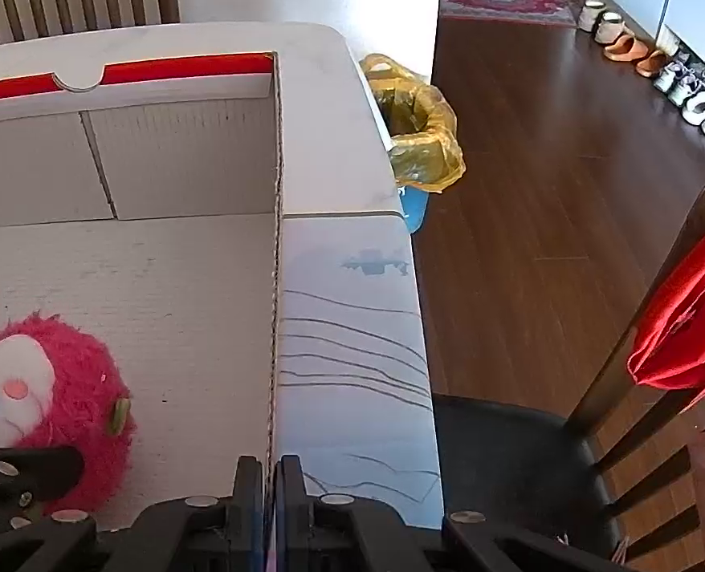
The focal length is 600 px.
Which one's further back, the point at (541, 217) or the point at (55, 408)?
Measured from the camera, the farther of the point at (541, 217) and the point at (55, 408) is the point at (541, 217).
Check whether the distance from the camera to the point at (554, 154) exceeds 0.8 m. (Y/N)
Y
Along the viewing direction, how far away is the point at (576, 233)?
In camera coordinates, the point at (576, 233) has a depth of 1.42 m.
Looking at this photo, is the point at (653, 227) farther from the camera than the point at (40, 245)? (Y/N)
Y
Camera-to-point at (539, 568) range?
In camera coordinates, the point at (539, 568) has a depth of 0.08 m.
